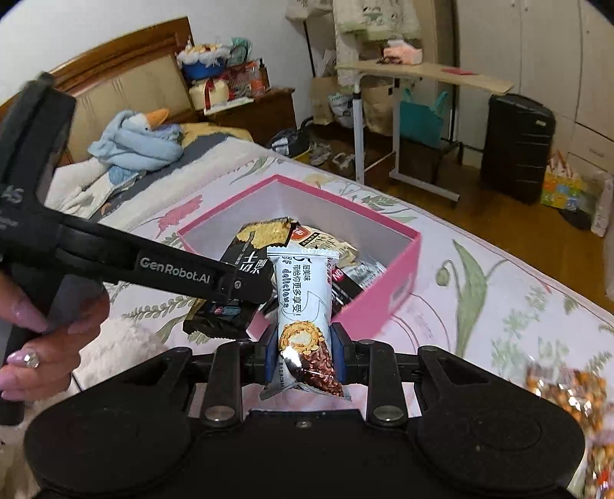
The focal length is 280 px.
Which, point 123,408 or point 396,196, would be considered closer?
point 123,408

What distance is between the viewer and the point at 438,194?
4.058ft

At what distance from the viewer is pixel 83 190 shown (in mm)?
814

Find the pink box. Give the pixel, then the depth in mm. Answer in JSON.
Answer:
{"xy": [388, 299], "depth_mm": 334}

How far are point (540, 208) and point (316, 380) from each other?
1.656 meters

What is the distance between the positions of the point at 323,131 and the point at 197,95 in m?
0.952

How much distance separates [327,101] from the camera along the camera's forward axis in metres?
1.599

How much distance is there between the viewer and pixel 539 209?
44.16 inches

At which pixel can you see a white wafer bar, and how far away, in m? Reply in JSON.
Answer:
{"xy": [303, 299], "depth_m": 0.145}

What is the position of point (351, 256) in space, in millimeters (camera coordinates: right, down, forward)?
(72, -17, 434)

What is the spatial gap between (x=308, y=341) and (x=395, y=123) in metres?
1.334

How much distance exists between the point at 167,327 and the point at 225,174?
1.716ft

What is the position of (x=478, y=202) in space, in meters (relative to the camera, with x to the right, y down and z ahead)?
(0.869, -0.325, 1.218)

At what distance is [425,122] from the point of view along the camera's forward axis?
1253 mm

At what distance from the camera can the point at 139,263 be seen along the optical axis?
10.4 cm

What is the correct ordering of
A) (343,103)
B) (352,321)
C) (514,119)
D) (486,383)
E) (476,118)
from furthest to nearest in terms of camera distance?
(343,103), (476,118), (514,119), (352,321), (486,383)

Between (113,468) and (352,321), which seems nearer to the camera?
(113,468)

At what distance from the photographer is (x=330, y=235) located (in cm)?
46.0

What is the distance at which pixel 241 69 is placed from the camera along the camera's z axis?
121.1 cm

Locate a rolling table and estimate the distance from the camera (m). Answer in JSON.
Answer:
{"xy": [427, 68], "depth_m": 0.761}

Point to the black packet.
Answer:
[250, 265]
